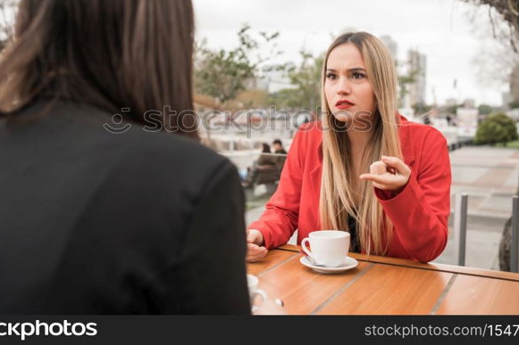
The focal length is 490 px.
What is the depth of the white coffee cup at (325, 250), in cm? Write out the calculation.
Edges: (300, 244), (350, 244)
Real size: about 13.3 cm
Size in pixels = 350 - 300 = 50 px
Depth = focal length * real size / size in pixels = 490 * 13.3 / 50 = 130.3 cm
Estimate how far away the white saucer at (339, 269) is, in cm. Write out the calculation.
Edges: (301, 264), (358, 264)
Real size: about 15.7 cm
Size in pixels = 358 - 301 = 57 px
Depth = focal length * real size / size in pixels = 490 * 15.7 / 57 = 135.0 cm
